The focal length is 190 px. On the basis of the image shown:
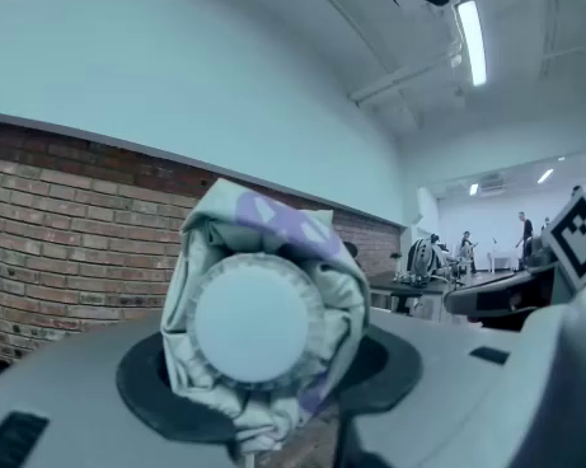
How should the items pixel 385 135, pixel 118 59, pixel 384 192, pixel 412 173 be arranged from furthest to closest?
pixel 412 173
pixel 385 135
pixel 384 192
pixel 118 59

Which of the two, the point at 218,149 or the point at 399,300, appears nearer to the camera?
the point at 218,149

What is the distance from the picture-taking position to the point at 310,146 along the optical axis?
1.326 metres

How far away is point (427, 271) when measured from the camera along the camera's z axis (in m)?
1.742

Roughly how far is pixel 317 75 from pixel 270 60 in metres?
0.642

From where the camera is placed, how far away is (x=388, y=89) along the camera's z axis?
1.827m

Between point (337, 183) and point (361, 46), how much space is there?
5.660 ft

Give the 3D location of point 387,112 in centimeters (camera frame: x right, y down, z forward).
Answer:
(161.4, -193.5, 267.1)

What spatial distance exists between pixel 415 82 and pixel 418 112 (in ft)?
5.302

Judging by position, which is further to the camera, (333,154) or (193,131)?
(333,154)

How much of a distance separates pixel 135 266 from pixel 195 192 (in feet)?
1.475

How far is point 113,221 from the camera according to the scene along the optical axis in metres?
0.604

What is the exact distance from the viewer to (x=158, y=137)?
0.609 meters

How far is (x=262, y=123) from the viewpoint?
101.1 centimetres

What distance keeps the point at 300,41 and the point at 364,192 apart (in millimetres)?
1714

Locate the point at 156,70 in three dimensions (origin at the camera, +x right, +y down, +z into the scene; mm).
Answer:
(-613, -743, 555)

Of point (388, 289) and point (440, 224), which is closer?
point (388, 289)

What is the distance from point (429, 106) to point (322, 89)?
248.0 cm

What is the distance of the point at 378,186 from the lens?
2.207m

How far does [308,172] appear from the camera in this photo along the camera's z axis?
1.285m

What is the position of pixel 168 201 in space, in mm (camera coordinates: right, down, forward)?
(-579, -140, 773)

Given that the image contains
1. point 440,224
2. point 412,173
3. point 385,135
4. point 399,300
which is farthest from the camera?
point 440,224

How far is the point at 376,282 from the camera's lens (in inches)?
71.04
